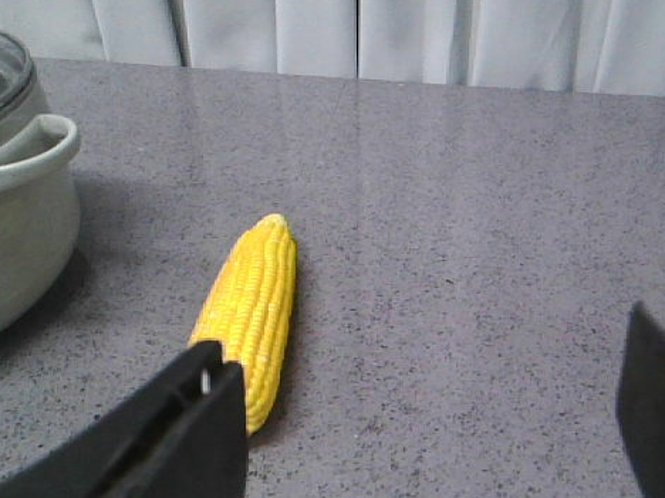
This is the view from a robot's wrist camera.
> Want to know: the corn or the pot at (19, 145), nearer the gripper tips?
a. the corn b. the pot
a. the corn
